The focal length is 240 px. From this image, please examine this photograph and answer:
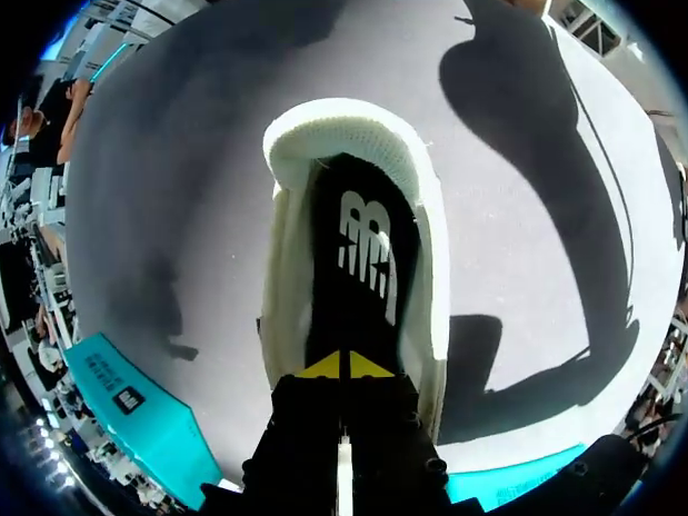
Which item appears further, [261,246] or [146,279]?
[146,279]

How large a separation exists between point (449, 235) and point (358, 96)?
0.421 feet

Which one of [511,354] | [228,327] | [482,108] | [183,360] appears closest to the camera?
[482,108]

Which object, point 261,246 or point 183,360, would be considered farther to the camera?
point 183,360

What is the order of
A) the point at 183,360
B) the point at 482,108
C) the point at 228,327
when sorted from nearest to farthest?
1. the point at 482,108
2. the point at 228,327
3. the point at 183,360

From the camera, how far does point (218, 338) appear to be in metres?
0.216

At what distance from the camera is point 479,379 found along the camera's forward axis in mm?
175

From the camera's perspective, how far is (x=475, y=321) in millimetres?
167

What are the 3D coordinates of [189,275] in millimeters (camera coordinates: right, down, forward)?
(-162, 17, 208)

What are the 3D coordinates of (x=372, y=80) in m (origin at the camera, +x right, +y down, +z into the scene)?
(0.023, -0.142, 0.148)

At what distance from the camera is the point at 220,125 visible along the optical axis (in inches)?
6.87

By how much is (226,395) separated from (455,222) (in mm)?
314

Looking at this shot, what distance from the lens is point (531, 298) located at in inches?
6.08

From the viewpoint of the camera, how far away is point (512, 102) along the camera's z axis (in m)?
0.128

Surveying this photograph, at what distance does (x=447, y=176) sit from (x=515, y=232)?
7.2cm

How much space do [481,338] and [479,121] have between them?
179mm

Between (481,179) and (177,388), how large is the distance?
0.466 m

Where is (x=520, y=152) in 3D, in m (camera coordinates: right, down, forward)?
(0.143, -0.086, 0.136)

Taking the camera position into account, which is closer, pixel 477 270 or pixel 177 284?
pixel 477 270

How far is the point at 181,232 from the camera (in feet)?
0.659

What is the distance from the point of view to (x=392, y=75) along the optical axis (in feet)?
0.472

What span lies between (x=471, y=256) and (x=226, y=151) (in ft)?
0.737

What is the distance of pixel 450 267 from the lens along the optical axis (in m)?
0.164
